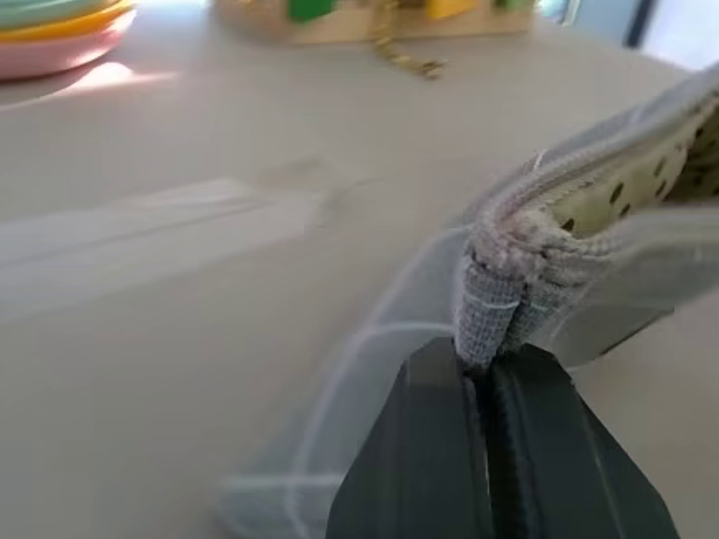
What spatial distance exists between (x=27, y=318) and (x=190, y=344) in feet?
0.169

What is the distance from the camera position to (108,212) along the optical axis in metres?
0.269

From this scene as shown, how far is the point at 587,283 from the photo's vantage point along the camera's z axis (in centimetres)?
7.8

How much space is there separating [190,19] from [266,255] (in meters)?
0.345

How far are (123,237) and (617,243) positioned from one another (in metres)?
0.213

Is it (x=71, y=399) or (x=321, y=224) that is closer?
(x=71, y=399)

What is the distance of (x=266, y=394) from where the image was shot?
18.6 centimetres

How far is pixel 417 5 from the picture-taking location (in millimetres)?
551

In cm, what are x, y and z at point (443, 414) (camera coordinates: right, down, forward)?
(0.9, 1.6, 7.0)

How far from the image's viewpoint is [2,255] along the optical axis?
0.236m

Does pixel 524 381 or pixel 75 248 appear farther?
pixel 75 248

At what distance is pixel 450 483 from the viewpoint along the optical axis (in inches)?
2.43

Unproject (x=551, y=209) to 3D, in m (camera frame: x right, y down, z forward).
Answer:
(0.024, -0.007, 0.080)

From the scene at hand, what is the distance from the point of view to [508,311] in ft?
0.248

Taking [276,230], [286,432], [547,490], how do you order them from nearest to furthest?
[547,490] < [286,432] < [276,230]

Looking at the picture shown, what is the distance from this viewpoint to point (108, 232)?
25.7 cm

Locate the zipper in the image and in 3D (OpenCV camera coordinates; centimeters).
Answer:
(490, 324), at (1.6, 0.7, 7.7)
